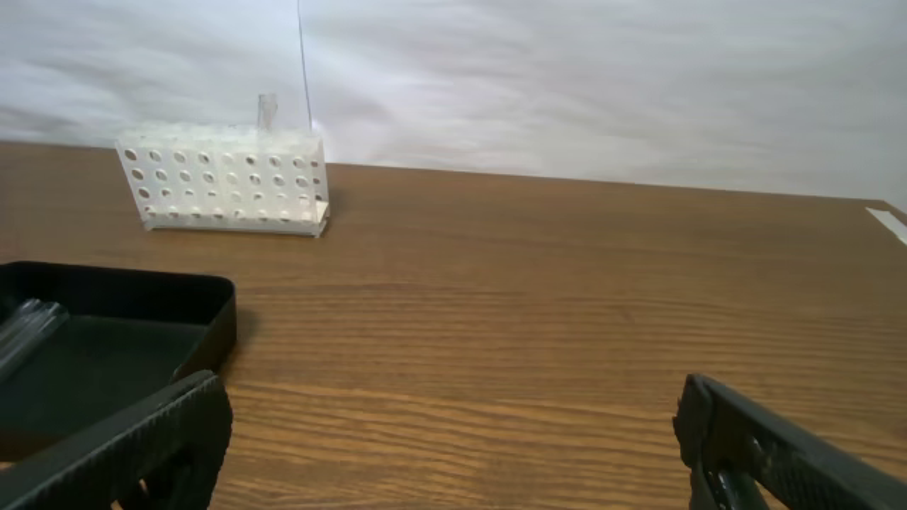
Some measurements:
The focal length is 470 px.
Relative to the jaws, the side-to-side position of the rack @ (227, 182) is 0.223 m to the left.
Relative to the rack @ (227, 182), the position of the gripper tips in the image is lower.
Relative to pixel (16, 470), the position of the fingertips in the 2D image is higher.
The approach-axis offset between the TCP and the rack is 0.352 m.
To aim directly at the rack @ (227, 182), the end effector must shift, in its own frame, down.
